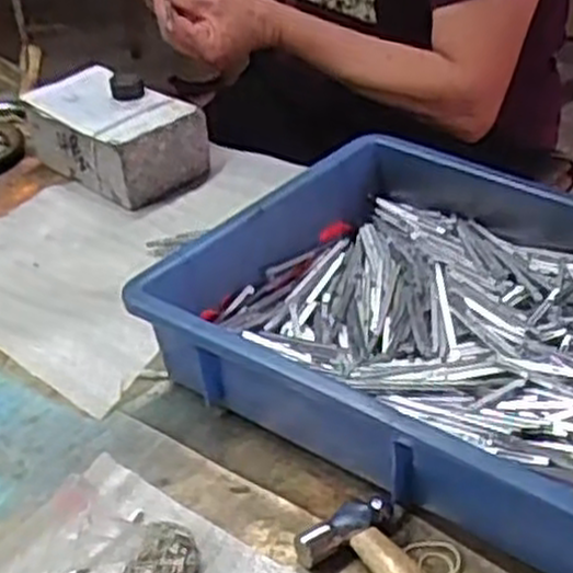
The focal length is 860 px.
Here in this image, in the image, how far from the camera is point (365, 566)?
1.502 feet

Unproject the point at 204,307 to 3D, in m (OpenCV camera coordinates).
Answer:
(-0.056, 0.016, 0.608)

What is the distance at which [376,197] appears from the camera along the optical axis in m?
0.72

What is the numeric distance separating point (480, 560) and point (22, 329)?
14.40 inches

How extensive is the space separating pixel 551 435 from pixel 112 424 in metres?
0.28

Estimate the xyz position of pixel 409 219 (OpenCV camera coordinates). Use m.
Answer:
(0.099, -0.051, 0.695)

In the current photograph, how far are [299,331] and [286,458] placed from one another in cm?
11.1

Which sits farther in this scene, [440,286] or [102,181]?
[102,181]

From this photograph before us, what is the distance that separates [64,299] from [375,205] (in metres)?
0.26

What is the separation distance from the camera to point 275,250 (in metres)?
0.66

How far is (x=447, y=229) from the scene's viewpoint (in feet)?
2.21

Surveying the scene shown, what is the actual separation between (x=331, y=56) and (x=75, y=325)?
38.5cm

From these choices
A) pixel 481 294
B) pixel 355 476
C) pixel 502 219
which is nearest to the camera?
pixel 355 476

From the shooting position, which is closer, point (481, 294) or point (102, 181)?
point (481, 294)

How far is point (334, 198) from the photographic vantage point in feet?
2.29

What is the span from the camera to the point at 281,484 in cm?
51.6

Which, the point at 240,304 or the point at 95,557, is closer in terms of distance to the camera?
the point at 95,557

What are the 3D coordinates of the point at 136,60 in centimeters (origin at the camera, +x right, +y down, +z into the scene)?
(-40.0, -59.6, 251.7)

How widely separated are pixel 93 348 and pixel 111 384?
33 millimetres

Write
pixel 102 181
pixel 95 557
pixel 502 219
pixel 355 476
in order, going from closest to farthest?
1. pixel 95 557
2. pixel 355 476
3. pixel 502 219
4. pixel 102 181

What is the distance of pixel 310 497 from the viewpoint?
0.51 metres

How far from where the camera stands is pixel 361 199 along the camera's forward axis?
0.71 metres

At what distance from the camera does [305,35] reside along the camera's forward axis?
33.37 inches
